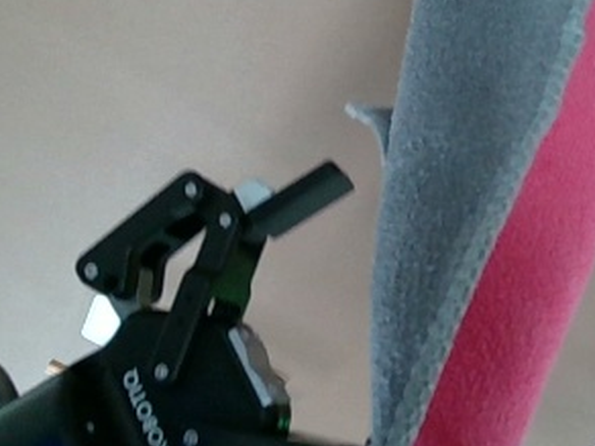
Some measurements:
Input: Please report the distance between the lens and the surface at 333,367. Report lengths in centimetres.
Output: 89.9 centimetres
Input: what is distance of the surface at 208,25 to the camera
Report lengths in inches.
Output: 25.2 inches
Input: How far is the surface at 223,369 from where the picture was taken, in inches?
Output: 11.8 inches
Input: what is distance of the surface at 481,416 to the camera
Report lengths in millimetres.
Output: 180 millimetres
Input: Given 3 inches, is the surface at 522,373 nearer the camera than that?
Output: no
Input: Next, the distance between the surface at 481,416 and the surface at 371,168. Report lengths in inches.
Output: 20.0 inches
